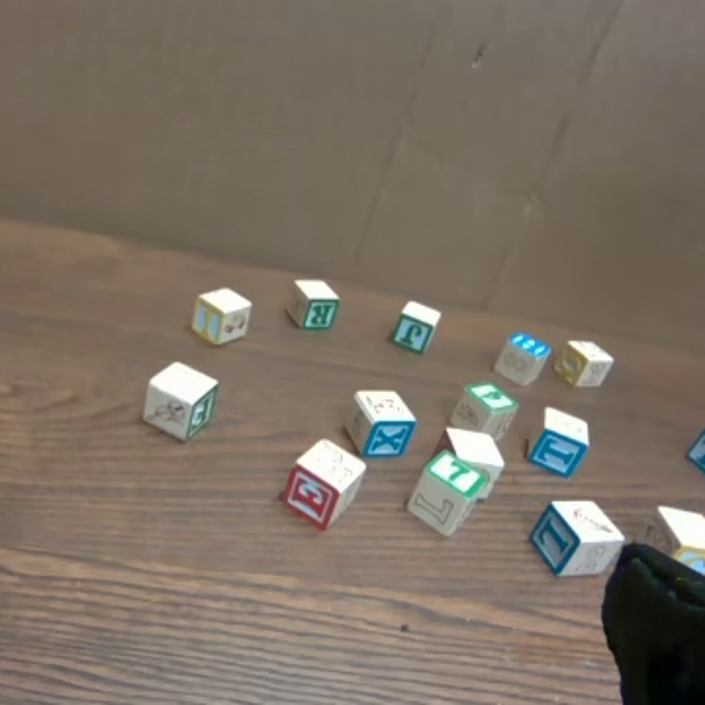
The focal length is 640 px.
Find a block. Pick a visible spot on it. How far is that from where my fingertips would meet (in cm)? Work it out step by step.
Where the fingertips would meet: pixel (263, 580), depth ≈ 9.5 cm
Block: pixel (574, 537), depth ≈ 33.8 cm
Forward = object depth − fingertip depth = 33.8 − 9.5 = 24.3 cm
Right of the fingertips ≈ 16.4 cm
Down from the fingertips ≈ 6.4 cm
Straight-line distance = √(forward² + right² + down²) = √(24.3² + 16.4² + 6.4²) = 30.0 cm
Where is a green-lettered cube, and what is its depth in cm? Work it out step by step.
Position in the image: (484, 412)
Edges: (459, 400), (511, 417)
Span in pixels = √((511 − 459)² + (417 − 400)²) = 55 px
Real span ≈ 3.6 cm
Distance from the camera = focal length × real span / span in pixels = 640 × 3.6 / 55 = 41.9 cm
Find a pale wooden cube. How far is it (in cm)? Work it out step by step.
Position in the image: (222, 310)
Edges: (194, 311), (250, 321)
Span in pixels = √((250 − 194)² + (321 − 311)²) = 57 px
Real span ≈ 4.2 cm
Distance from the camera = focal length × real span / span in pixels = 640 × 4.2 / 57 = 47.2 cm
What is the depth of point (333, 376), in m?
0.475
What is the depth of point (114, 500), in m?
0.322
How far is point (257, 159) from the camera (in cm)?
57.7
